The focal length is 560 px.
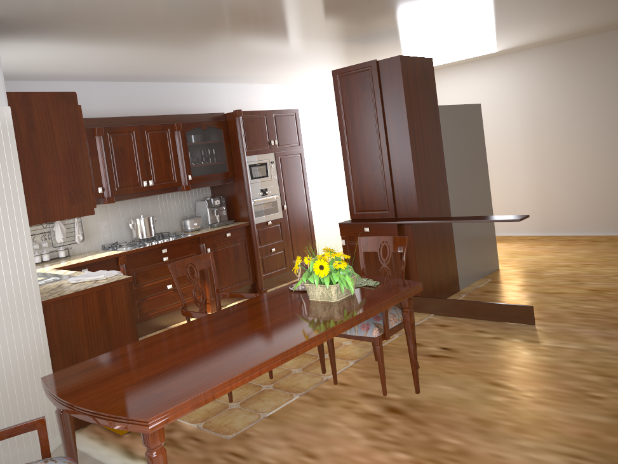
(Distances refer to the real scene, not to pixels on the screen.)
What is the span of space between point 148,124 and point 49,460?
13.2 feet

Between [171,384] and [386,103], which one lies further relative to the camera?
[386,103]

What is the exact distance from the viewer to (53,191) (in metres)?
3.38

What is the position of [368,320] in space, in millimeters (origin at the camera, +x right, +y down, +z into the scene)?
(304, 452, 2930)

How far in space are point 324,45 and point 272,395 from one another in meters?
3.16

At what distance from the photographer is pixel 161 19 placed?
353 cm

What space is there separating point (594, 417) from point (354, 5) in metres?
2.87

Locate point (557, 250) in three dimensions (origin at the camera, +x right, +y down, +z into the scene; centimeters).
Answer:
(286, 21, 648)

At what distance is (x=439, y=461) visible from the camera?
265cm

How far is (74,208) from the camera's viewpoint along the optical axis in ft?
11.4

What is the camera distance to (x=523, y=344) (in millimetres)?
3875

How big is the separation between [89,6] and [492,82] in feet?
19.2

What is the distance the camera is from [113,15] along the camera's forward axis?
3.31m

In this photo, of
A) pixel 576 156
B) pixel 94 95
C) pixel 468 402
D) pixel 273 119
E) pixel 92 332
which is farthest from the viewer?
pixel 576 156

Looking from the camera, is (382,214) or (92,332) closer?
(92,332)

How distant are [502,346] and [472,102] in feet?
15.6

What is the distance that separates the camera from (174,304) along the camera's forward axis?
18.0 ft

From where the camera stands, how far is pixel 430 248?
16.2 feet

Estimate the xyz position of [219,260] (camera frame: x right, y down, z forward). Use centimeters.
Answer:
(-93, 29, 588)

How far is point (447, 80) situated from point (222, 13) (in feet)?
16.8

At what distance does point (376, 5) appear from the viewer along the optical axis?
3871 millimetres

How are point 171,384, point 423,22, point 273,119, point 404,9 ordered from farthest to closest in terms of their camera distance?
point 273,119 > point 423,22 > point 404,9 > point 171,384

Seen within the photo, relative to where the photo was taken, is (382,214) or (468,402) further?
(382,214)
